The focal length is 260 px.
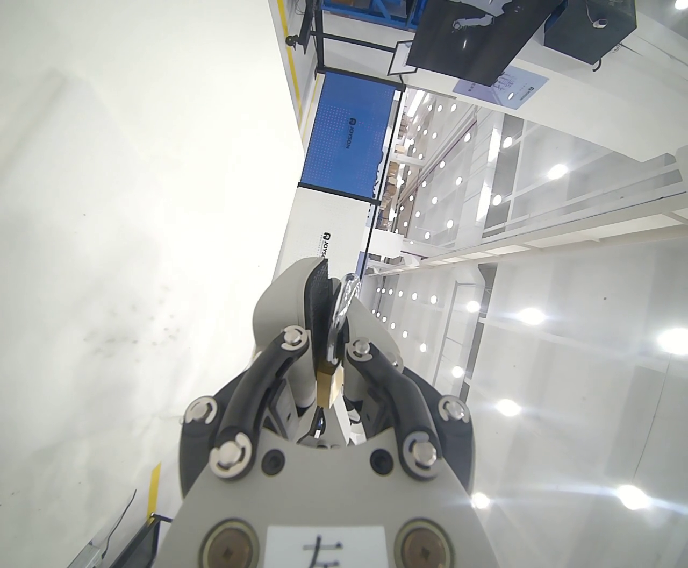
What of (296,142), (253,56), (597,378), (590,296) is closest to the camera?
(253,56)

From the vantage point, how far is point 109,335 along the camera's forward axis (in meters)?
0.186

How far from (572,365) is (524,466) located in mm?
1614

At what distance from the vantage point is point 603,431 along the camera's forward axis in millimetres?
2791

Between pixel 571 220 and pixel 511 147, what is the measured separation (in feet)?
5.687

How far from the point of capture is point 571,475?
2973 millimetres

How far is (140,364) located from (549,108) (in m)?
4.155

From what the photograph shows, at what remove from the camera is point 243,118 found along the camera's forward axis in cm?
29.3

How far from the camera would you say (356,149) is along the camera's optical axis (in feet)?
9.743

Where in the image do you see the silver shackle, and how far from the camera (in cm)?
(344,295), 11.3 cm

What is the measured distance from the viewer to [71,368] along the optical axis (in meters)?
0.160

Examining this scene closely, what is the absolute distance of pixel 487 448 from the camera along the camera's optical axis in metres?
4.001

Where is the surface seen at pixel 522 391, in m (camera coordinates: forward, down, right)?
(3.727, 1.606, 2.818)

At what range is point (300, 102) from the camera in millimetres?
2667

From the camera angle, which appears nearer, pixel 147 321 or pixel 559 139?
pixel 147 321

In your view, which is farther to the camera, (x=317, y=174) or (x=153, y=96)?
(x=317, y=174)

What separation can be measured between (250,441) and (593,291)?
4.633 meters

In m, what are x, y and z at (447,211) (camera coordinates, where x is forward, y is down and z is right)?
(5.430, -1.565, 2.409)
